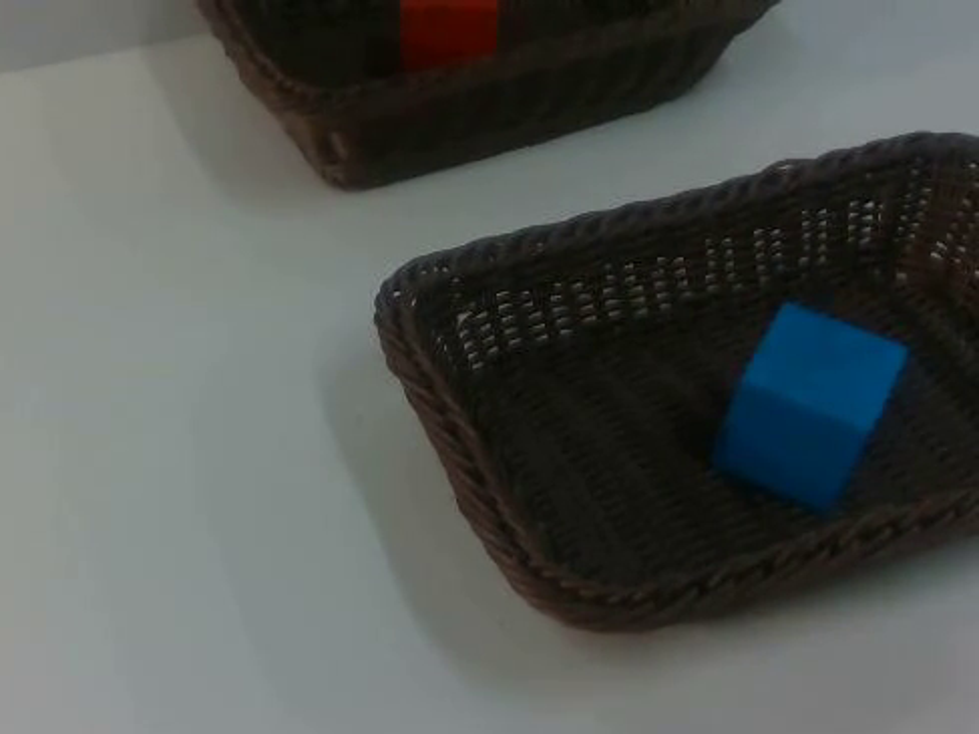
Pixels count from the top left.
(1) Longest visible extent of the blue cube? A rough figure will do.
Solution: Approximately 7 centimeters
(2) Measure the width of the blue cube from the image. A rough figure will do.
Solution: Approximately 5 centimeters
